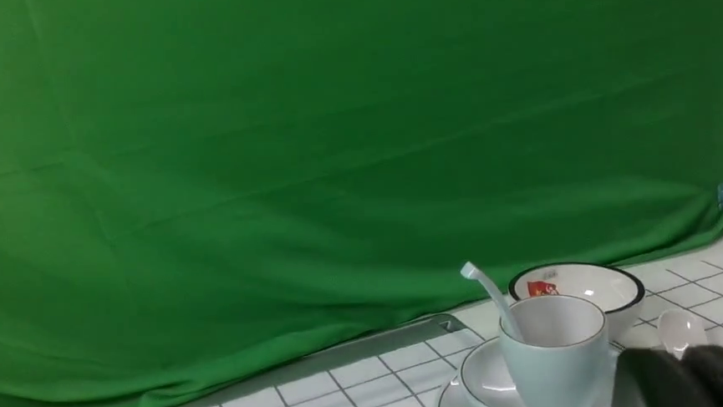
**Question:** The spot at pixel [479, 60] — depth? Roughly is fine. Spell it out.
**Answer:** Seventy centimetres

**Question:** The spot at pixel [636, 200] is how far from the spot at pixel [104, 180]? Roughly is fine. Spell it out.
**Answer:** Fifty-four centimetres

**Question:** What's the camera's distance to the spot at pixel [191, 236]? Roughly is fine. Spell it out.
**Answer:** Sixty-three centimetres

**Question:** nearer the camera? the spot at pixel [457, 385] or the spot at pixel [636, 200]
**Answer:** The spot at pixel [457, 385]

